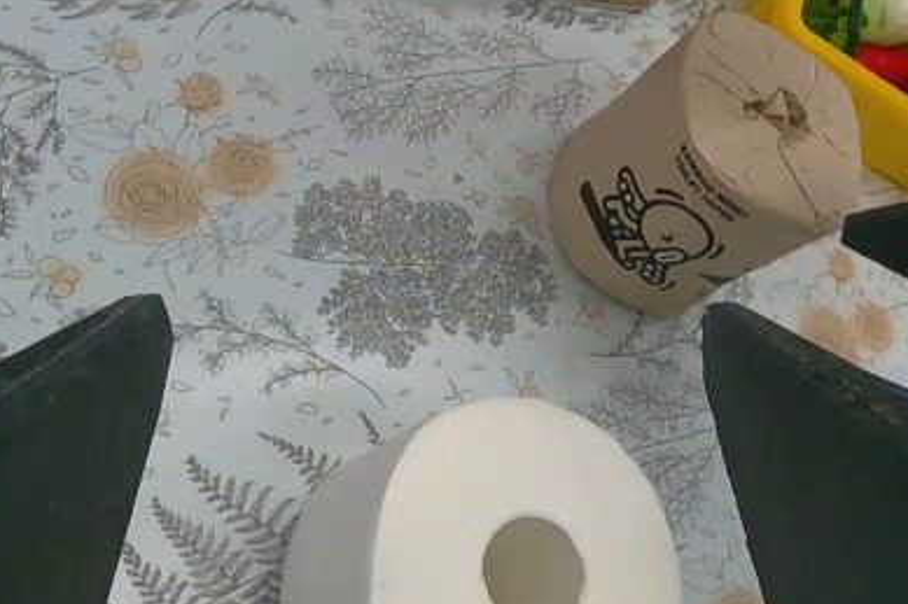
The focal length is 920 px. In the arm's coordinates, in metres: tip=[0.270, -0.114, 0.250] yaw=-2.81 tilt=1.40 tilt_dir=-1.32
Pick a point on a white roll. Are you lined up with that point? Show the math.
White roll: at (484, 586)
Spot straight below the gripper: (172, 533)
Error right in the image ~ 0.074 m
Error up in the image ~ -0.024 m
Image right, in the arm's axes = (cos(yaw), sin(yaw)) = (cos(-2.81), sin(-2.81)) = (-0.946, -0.326)
Image up, in the arm's axes = (-sin(yaw), cos(yaw)) = (0.326, -0.946)
Move = error right * image right + error up * image up = 0.074 * (-0.946, -0.326) + (-0.024) * (0.326, -0.946) = (-0.078, -0.001) m
Goal = tip + move = (0.270, -0.114) + (-0.078, -0.001) = (0.192, -0.115) m
Distance to move = sqrt((-0.078)**2 + (-0.001)**2) = 0.078 m
Lined up (within 0.02 m)? 0.078 >= 0.02, so no
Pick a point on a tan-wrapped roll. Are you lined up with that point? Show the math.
Tan-wrapped roll: at (722, 162)
Spot straight below the gripper: (172, 533)
Error right in the image ~ 0.176 m
Error up in the image ~ 0.140 m
Image right, in the arm's axes = (cos(yaw), sin(yaw)) = (cos(-2.81), sin(-2.81)) = (-0.946, -0.326)
Image up, in the arm's axes = (-sin(yaw), cos(yaw)) = (0.326, -0.946)
Move = error right * image right + error up * image up = 0.176 * (-0.946, -0.326) + 0.140 * (0.326, -0.946) = (-0.121, -0.190) m
Goal = tip + move = (0.270, -0.114) + (-0.121, -0.190) = (0.149, -0.304) m
Distance to move = sqrt((-0.121)**2 + (-0.190)**2) = 0.225 m
Lined up (within 0.02 m)? 0.225 >= 0.02, so no
